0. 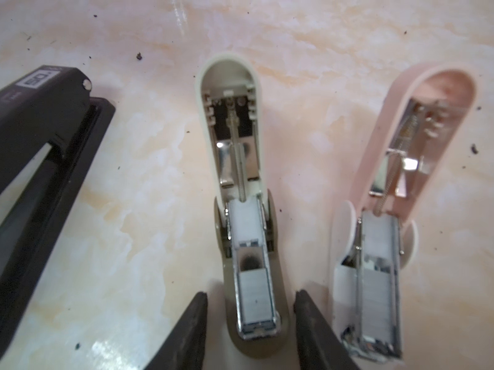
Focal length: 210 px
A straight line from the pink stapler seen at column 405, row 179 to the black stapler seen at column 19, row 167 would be 18 cm long.
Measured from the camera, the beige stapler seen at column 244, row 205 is 10 cm away.
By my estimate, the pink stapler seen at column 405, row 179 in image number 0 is 8 cm from the camera.
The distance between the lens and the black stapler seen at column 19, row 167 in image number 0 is 10 cm.
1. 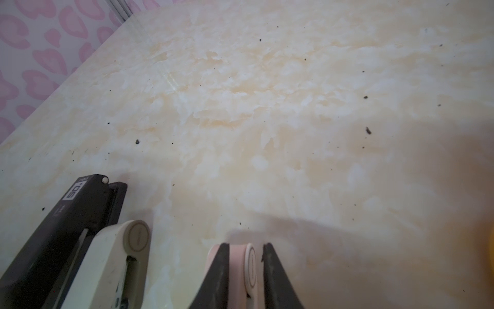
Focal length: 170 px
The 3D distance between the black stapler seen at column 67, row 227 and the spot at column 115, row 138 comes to 13 cm.
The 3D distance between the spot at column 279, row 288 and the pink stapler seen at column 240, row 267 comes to 3 cm.
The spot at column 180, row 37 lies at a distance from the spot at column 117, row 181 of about 28 cm.
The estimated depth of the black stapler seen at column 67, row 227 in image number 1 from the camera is 14 cm.
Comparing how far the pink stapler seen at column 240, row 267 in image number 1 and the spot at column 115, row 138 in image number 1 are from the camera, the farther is the spot at column 115, row 138 in image number 1.
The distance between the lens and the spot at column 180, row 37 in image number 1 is 34 cm.
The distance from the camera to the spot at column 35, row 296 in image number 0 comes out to 11 cm.
